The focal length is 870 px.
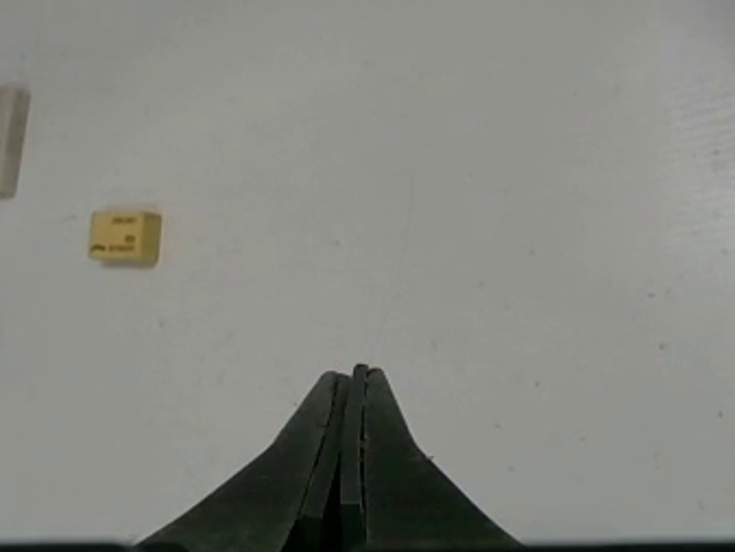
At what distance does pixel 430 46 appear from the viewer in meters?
0.338

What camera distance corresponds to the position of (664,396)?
0.282 meters

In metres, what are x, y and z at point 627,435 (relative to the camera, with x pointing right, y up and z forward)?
(0.087, -0.053, 0.286)

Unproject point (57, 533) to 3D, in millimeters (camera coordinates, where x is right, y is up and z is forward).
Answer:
(-147, -122, 409)

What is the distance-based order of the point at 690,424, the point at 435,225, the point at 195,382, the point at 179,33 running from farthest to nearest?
the point at 179,33 → the point at 195,382 → the point at 435,225 → the point at 690,424

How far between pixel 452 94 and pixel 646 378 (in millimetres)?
128

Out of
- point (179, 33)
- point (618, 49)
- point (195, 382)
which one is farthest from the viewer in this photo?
point (179, 33)

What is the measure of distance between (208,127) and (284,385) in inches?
4.82

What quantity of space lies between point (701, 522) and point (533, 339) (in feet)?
0.266

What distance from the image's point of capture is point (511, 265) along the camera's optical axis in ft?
1.026

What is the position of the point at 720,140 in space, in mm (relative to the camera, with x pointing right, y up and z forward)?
(117, 45, 281)

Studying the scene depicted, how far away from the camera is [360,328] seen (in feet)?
1.116

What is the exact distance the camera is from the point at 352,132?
0.352 metres

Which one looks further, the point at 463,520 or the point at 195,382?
the point at 195,382

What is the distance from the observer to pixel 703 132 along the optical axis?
11.20 inches

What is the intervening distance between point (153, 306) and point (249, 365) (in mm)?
61

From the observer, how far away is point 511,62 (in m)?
0.321

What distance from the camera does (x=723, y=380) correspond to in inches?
10.77

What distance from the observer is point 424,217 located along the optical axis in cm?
33.2

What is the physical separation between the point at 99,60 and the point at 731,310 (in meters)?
0.316

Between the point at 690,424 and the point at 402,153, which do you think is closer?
the point at 690,424

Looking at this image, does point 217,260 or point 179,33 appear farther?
point 179,33

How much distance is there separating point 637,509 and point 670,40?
0.159m
